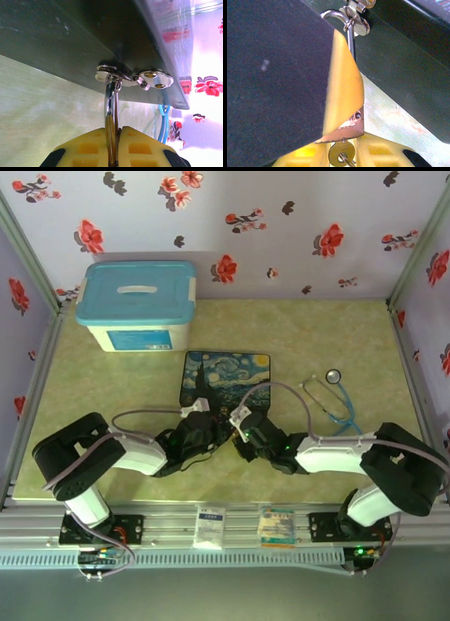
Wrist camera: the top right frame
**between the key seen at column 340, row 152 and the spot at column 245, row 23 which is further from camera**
The key seen at column 340, row 152.

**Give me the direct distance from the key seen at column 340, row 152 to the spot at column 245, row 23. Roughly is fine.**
Approximately 7 cm.

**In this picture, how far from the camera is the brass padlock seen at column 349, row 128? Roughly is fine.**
Approximately 7 cm.

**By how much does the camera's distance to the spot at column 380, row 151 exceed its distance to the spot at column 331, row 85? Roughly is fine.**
Approximately 3 cm.

